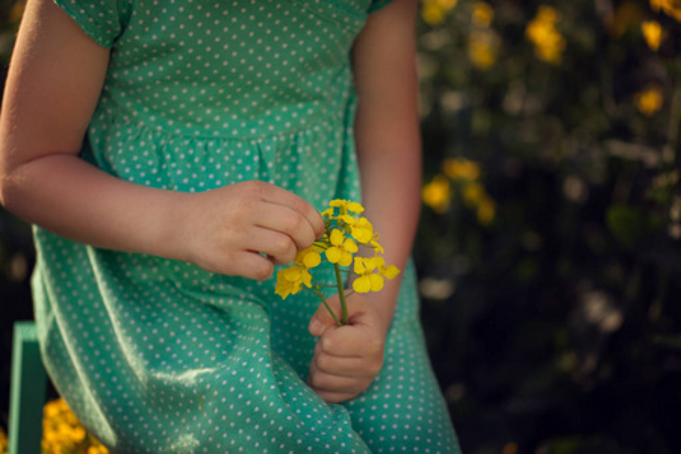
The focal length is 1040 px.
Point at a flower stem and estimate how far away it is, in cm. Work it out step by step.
Pixel: (341, 294)
Opposite edges: (336, 264), (345, 324)
Size in pixels = sqrt((345 - 336)^2 + (324 - 264)^2) = 61 px
True size ≈ 4.2 cm
Distance = focal length * true size / size in pixels = 1040 * 4.2 / 61 = 71.6 cm
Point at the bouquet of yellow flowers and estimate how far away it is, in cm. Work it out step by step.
Pixel: (341, 258)
Opposite edges: (285, 298), (371, 226)
Size in pixels = sqrt((371 - 285)^2 + (298 - 226)^2) = 112 px
True size ≈ 7.2 cm
Distance = focal length * true size / size in pixels = 1040 * 7.2 / 112 = 66.9 cm
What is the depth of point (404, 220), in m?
0.844
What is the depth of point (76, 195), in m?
0.743
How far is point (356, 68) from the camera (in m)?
0.881
